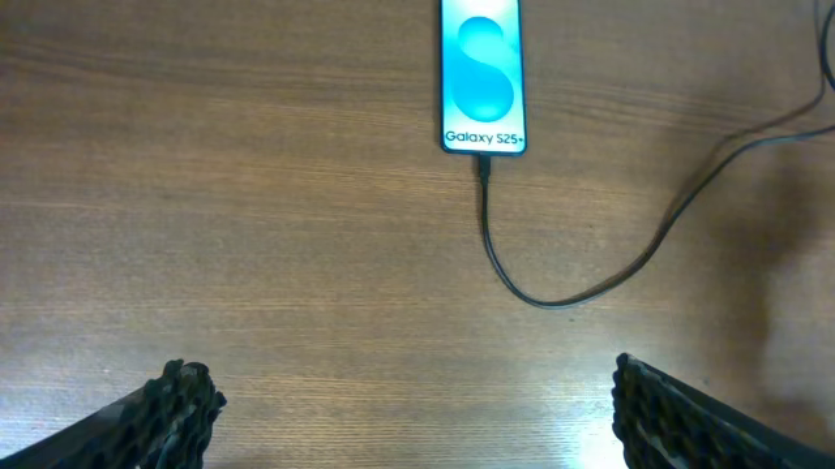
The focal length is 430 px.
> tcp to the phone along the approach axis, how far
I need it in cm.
Around 33.2 cm.
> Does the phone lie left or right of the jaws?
Right.
